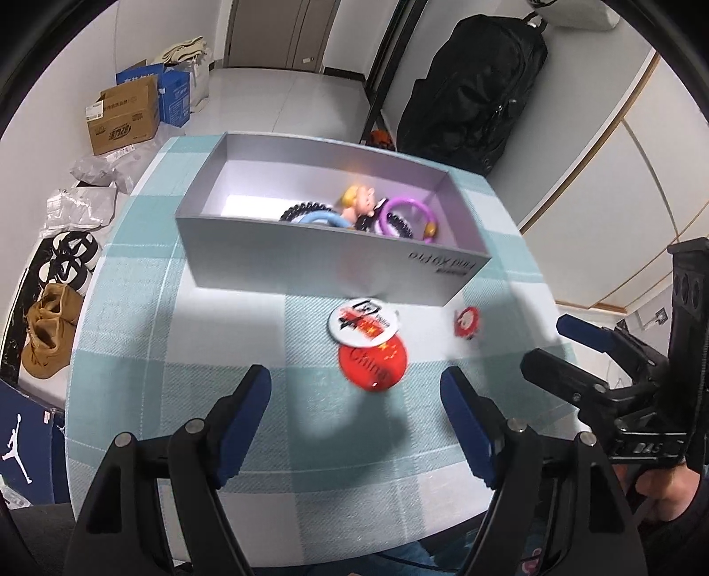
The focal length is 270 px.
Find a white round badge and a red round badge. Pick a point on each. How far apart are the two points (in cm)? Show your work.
White round badge: pixel (363, 322), depth ≈ 16.3 cm
Red round badge: pixel (375, 368), depth ≈ 15.7 cm
Difference in the image plane ≈ 2.8 cm
Depth difference = 16.3 - 15.7 = 0.6 cm
Total distance = √(difference in the image plane² + depth difference²) = √(2.8² + 0.6²) = 2.9 cm
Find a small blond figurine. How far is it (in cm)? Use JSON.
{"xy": [358, 203], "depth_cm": 19.9}
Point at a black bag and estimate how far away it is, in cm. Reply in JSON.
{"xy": [459, 118], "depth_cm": 39.4}
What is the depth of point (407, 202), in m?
0.222
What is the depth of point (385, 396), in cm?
15.6
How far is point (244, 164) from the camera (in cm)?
18.0
